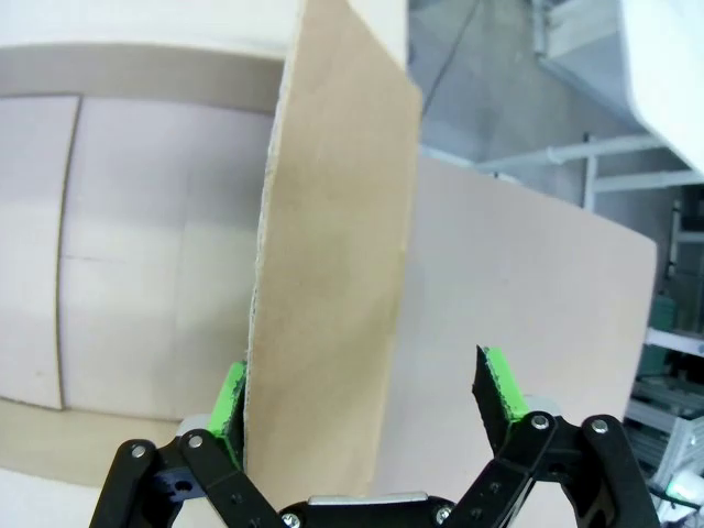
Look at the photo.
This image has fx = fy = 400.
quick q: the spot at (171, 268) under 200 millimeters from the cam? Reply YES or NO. NO
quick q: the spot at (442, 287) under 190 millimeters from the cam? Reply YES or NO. NO
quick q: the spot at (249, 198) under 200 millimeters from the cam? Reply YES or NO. NO
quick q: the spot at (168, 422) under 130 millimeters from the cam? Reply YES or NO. NO
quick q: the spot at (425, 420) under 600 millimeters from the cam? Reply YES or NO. YES
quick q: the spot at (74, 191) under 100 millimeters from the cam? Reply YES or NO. NO
